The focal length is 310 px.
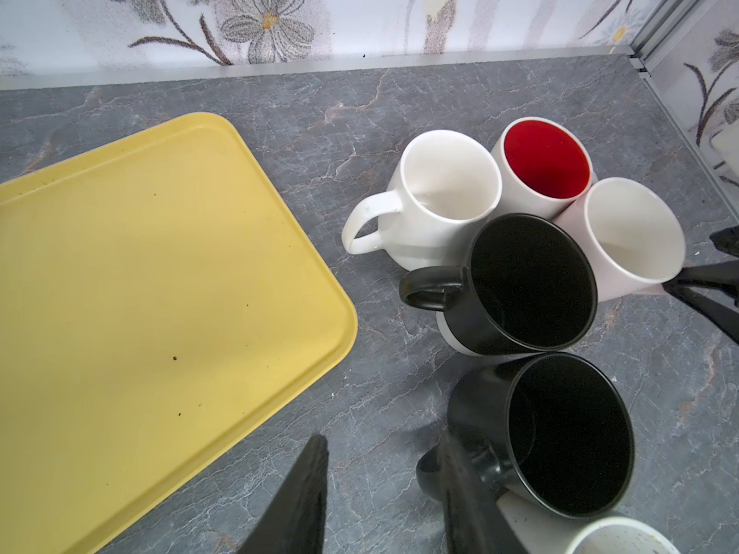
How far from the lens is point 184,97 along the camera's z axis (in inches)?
13.12

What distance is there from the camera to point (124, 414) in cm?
23.2

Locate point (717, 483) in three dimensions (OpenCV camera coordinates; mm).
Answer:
(312, 173, 260)

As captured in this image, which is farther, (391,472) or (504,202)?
(504,202)

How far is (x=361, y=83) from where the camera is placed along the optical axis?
0.368 metres

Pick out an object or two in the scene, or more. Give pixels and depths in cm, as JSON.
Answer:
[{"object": "tray", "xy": [125, 287], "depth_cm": 26.0}, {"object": "black mug", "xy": [566, 441], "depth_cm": 21.6}]

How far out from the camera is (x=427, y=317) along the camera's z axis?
0.282 m

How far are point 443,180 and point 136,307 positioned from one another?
10.62 inches

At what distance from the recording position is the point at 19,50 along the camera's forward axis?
0.328 m

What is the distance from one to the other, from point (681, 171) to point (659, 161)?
0.105 feet

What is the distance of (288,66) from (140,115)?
0.556ft

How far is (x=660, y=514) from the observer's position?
247mm

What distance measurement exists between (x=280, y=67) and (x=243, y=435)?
0.375 m

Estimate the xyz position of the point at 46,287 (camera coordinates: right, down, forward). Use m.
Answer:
(-0.249, 0.008, 0.255)

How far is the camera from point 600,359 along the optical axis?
0.287m

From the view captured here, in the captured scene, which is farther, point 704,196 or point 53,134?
point 704,196

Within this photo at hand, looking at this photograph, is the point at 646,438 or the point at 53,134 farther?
the point at 53,134

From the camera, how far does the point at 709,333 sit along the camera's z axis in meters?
0.309
